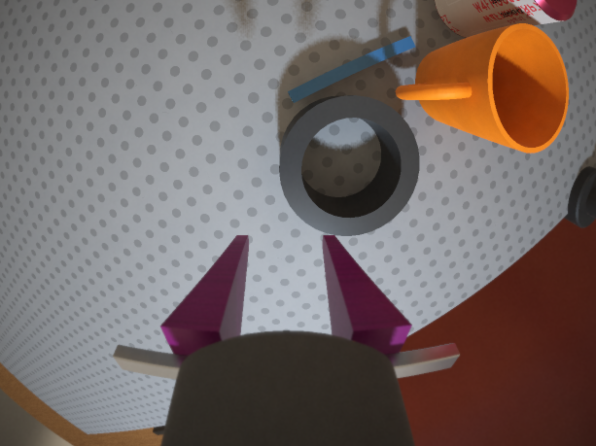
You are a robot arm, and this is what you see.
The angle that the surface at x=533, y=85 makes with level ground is 88°.
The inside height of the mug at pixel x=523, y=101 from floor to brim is 108 millimetres.
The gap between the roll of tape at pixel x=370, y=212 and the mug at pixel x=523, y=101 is 9 millimetres.
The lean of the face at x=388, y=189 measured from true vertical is 1°.
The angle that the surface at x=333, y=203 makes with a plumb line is 0°.
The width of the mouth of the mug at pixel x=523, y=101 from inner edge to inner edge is 76 millimetres.
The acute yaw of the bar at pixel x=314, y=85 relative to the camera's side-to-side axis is 27°.
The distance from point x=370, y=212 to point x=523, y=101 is 159 millimetres.
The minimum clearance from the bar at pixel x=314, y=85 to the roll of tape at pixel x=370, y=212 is 7 millimetres.
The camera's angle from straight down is 25°.
